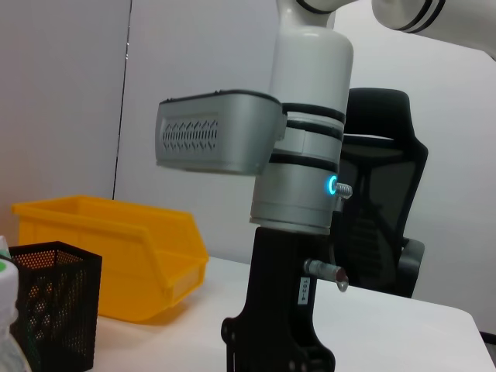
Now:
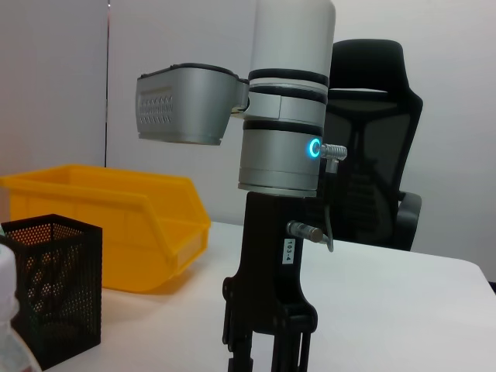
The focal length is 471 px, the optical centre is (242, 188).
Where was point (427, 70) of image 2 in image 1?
[435, 120]
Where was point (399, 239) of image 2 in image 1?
[400, 285]
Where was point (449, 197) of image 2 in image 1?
[455, 246]
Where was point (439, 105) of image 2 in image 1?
[447, 155]
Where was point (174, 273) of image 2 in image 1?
[169, 304]
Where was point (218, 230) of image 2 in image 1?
[216, 265]
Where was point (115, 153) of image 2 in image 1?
[123, 186]
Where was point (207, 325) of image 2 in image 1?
[196, 357]
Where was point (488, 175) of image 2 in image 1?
[495, 226]
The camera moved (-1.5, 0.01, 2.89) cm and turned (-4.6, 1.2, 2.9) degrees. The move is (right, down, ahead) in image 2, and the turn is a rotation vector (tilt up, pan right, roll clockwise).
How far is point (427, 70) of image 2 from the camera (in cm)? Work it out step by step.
Match in image 1: (435, 120)
Lens distortion: small
Corrected for the turn = (435, 120) rotated by (4.6, -1.2, -2.9) degrees = (422, 72)
Disparity in x = 422 − 427 = -5 px, too small to triangulate
Depth by eye ≈ 245.3 cm
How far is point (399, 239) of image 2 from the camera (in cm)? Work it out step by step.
Match in image 1: (400, 285)
Lens distortion: small
Corrected for the turn = (400, 285) rotated by (4.6, -1.2, -2.9) degrees = (391, 238)
Disparity in x = 391 − 399 = -8 px, too small to triangulate
Depth by eye ≈ 143.2 cm
